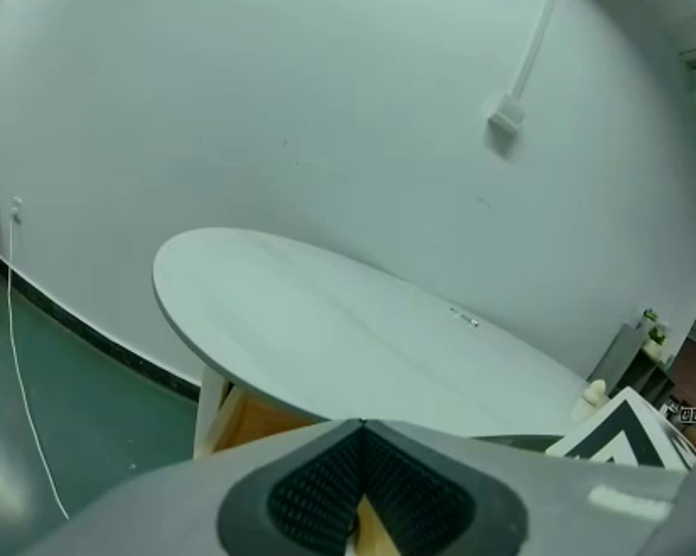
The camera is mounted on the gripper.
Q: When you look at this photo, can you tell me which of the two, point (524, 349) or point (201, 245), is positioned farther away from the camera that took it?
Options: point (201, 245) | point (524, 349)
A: point (524, 349)
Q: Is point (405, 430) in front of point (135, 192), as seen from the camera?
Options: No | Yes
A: Yes
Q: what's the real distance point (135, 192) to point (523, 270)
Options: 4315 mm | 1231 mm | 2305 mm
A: 1231 mm
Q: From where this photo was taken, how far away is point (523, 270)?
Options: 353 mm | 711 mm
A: 711 mm
